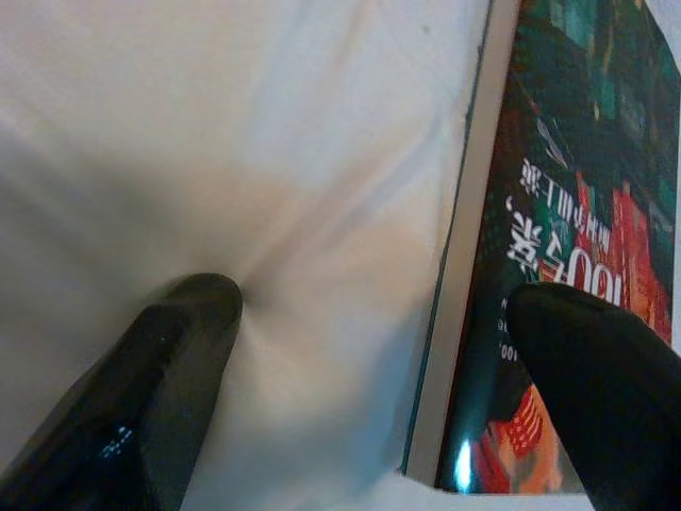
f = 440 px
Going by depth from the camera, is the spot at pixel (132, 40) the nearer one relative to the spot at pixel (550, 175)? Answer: yep
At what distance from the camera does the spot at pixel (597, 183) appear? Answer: 15.5 cm
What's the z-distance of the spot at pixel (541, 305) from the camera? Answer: 8.6 cm
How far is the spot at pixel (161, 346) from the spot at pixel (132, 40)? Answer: 5.7 cm
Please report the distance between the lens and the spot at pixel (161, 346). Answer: 6.7 cm
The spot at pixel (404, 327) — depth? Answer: 12.0 cm
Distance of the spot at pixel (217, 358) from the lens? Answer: 8.6 cm
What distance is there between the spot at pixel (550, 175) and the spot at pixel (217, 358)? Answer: 11.1 cm
